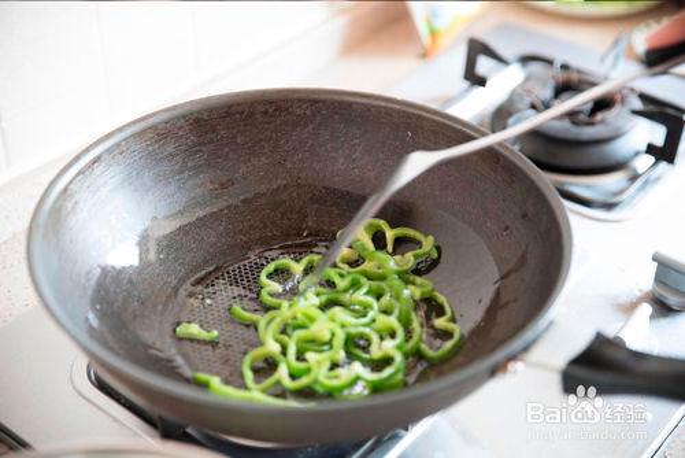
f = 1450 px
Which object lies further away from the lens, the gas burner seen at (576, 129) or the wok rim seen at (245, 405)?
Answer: The gas burner
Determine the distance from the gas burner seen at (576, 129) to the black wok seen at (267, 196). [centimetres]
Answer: 25.9 cm
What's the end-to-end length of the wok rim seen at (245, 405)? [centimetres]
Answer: 29.8 cm
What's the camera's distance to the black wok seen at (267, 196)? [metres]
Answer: 1.012 m
